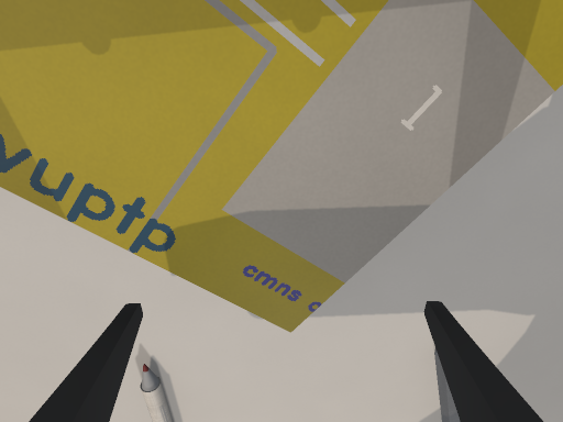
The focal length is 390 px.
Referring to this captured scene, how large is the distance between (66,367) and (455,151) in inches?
6.21

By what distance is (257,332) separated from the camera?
146 mm

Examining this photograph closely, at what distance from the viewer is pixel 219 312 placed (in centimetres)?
14.0

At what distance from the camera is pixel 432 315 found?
10.9 cm

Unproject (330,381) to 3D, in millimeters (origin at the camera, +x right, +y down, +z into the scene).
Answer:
(21, 72, 164)

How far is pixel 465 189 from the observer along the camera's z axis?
0.386ft

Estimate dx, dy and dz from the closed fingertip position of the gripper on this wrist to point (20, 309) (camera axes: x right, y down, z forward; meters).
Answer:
(-0.091, 0.006, 0.020)

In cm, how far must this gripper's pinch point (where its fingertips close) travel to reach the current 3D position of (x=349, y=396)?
8.1

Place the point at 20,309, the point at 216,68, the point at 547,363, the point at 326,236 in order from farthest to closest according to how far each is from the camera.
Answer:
the point at 547,363, the point at 20,309, the point at 326,236, the point at 216,68

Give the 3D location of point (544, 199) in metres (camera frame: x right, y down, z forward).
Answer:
(0.082, -0.004, 0.121)

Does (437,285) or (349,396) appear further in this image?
(349,396)

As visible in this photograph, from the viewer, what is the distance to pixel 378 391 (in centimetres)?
16.9

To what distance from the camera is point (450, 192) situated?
0.118 m

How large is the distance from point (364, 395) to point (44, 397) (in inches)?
5.30

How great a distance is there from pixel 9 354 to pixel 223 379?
0.267ft

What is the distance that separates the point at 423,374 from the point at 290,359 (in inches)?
2.27

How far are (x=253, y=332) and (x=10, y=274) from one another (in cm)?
8.4

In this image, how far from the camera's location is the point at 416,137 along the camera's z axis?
79 millimetres

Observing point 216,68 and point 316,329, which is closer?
point 216,68

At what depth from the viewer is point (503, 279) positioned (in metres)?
0.138

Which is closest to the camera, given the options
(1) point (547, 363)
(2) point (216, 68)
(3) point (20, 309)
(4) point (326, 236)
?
(2) point (216, 68)

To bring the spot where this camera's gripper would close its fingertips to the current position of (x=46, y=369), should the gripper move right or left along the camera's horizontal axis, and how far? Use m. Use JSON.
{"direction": "left", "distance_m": 0.092}

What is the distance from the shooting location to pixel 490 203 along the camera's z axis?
0.121 m

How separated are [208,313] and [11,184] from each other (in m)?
0.079

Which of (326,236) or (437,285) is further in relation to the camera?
(437,285)

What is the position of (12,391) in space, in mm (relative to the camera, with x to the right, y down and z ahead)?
(-109, 74, 158)

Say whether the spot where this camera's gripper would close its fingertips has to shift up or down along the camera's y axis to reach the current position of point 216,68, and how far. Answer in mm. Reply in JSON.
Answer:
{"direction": "up", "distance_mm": 54}
